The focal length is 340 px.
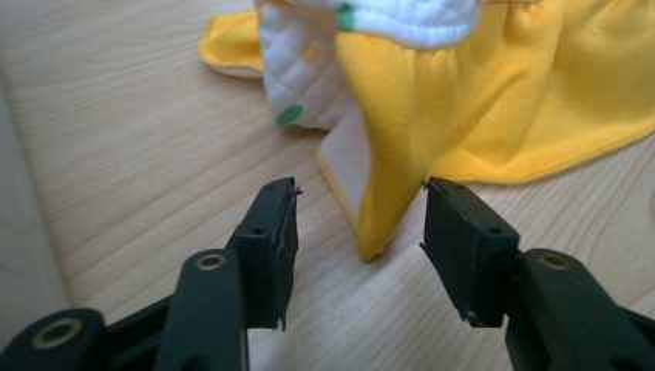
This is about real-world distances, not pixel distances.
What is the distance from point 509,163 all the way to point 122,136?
17.0 centimetres

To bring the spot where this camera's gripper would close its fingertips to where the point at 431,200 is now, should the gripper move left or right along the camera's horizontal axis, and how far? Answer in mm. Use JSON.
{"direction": "right", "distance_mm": 20}

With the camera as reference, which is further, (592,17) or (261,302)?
(592,17)

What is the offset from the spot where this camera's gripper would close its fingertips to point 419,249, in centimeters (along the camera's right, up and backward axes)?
(2.4, -1.6, -1.0)

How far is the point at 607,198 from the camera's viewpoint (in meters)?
0.133

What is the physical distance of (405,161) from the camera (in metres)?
0.090

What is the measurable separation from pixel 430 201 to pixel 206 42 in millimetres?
140

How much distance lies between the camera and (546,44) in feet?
0.439

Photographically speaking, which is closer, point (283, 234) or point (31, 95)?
point (283, 234)

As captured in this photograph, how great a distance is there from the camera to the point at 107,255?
12.4 cm

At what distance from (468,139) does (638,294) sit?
0.257 feet

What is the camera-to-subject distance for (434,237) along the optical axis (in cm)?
9.3

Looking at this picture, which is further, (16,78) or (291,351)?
(16,78)

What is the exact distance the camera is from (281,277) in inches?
3.07

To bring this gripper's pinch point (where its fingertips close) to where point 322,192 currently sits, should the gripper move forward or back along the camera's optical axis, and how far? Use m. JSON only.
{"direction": "forward", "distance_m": 0.023}

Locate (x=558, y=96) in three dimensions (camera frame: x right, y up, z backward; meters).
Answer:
(0.101, 0.039, -0.146)

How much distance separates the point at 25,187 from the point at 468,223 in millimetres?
157

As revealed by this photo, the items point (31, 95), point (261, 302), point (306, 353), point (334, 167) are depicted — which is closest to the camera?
point (261, 302)

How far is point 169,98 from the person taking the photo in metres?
0.163

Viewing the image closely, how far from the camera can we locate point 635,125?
0.147 m

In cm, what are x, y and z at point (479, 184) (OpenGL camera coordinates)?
(6.2, 0.0, -13.7)

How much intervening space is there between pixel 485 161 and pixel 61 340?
0.467ft

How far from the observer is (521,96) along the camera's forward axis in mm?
136

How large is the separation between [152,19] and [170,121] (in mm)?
84

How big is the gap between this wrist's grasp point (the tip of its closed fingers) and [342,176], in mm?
22

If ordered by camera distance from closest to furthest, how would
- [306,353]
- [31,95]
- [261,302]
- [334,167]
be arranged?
[261,302], [306,353], [334,167], [31,95]

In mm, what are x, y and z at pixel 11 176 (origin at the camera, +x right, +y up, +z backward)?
(-115, 3, -121)
